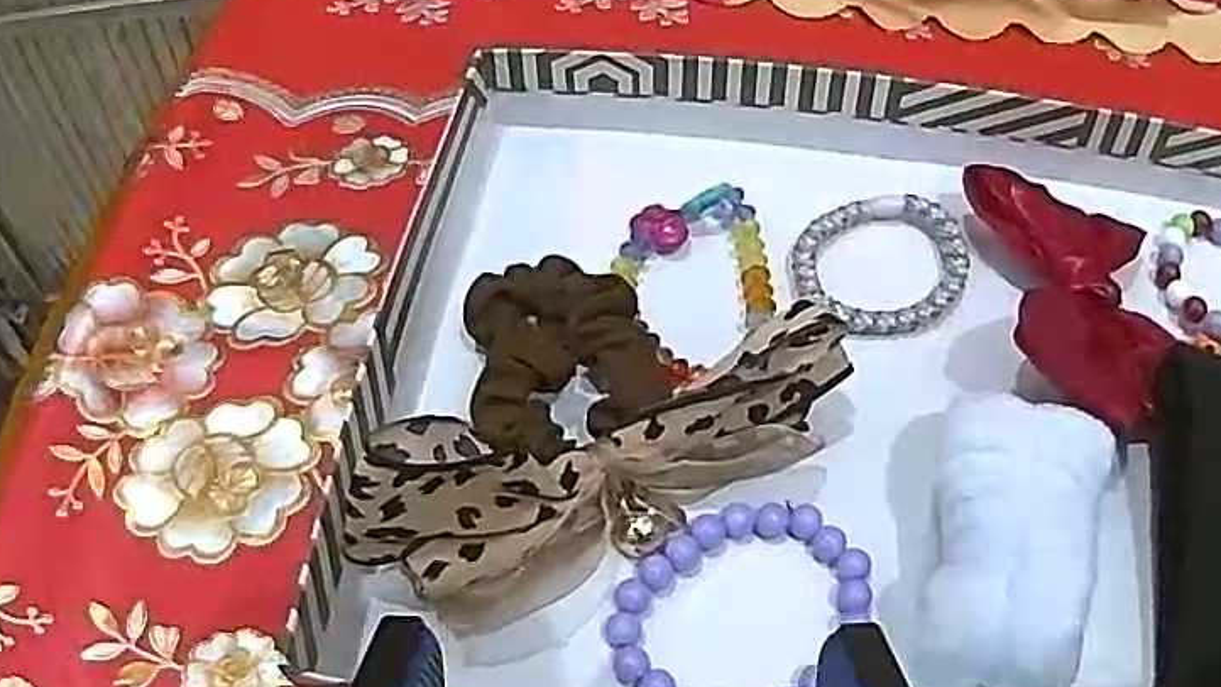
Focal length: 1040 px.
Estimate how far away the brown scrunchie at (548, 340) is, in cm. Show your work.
Actual span: about 5.2 cm
Edge pixels: (474, 387), (637, 308)
Span in the image = sqrt((637 - 474)^2 + (387 - 308)^2) = 181 px
Distance = focal length * actual span / span in the image = 1040 * 5.2 / 181 = 29.9 cm
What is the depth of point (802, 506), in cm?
28.3
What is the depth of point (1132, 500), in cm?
28.6
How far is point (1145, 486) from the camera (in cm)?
28.8
